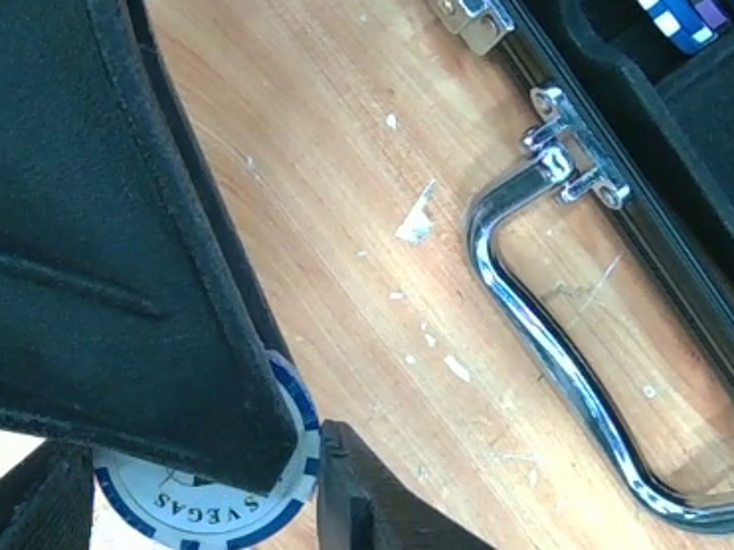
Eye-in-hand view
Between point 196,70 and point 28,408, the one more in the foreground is point 28,408.
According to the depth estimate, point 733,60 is 24.2 centimeters from the camera.
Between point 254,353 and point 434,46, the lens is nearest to point 254,353.
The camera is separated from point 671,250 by 21.3 centimeters.
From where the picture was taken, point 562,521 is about 24.6 centimeters away.
